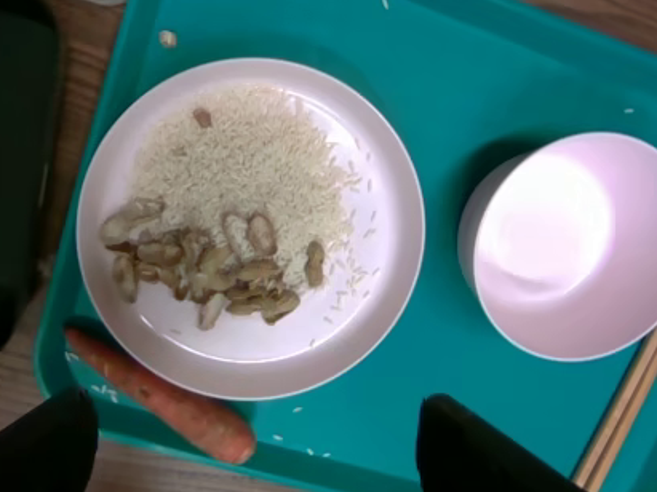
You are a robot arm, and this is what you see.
> So how far away from us is the surface at <144, 281> in this picture, in inches? Leave out the unit.
11.2
> I'm trying to figure out if the surface at <547, 111> or the surface at <5, 246> is closer to the camera. Which?
surface at <5, 246>
> How far does the surface at <322, 403> lie from the point of view of this shot, in inches? Leave out the unit.
12.9
> How far away does the surface at <267, 486> sit from the point where this was shot, in inches? Leave out the unit.
13.1
> From where this photo was taken, how far away is the surface at <589, 478>, in inches? Leave out the unit.
14.7
> What's the z-distance of the surface at <45, 53> from the camera, in inches? Leave out the unit.
9.9
